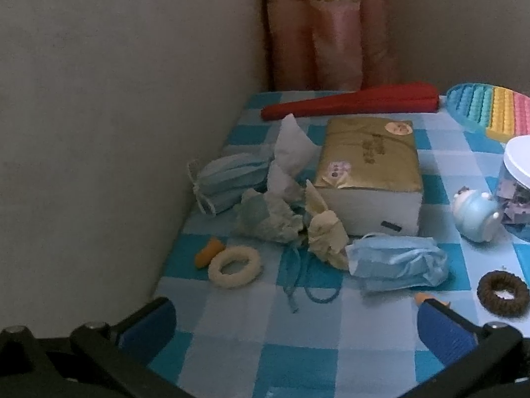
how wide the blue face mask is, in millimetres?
about 43 mm

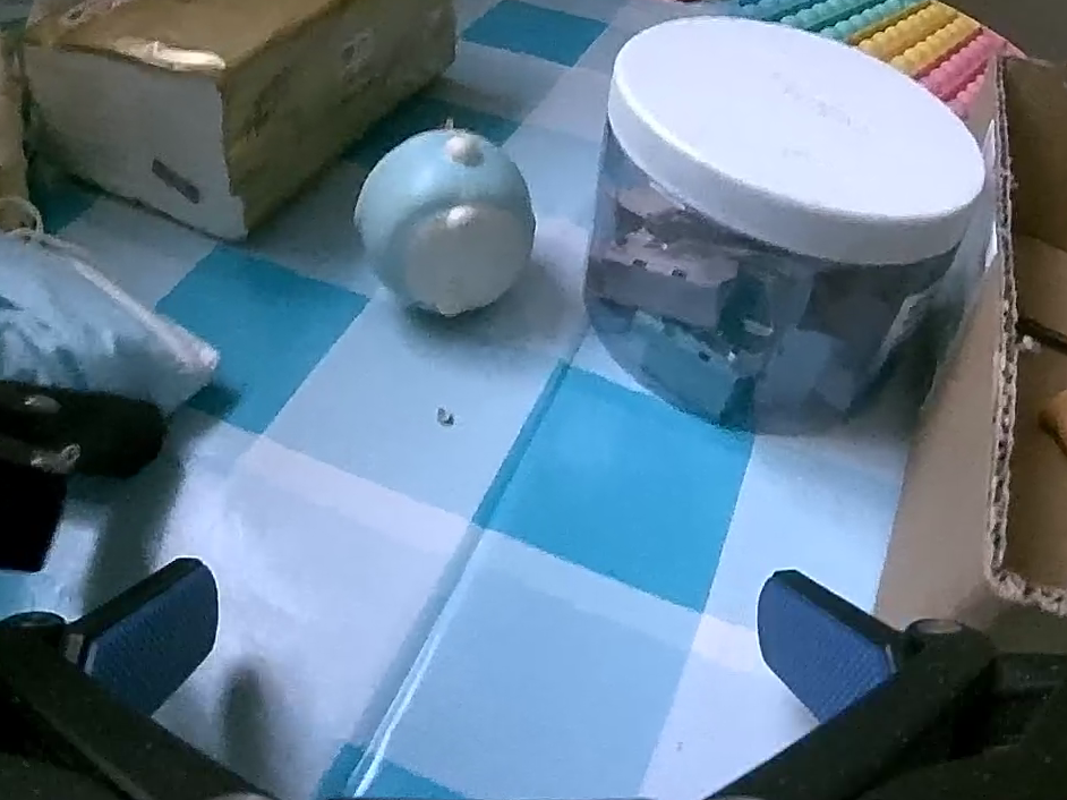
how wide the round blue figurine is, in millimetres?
about 45 mm

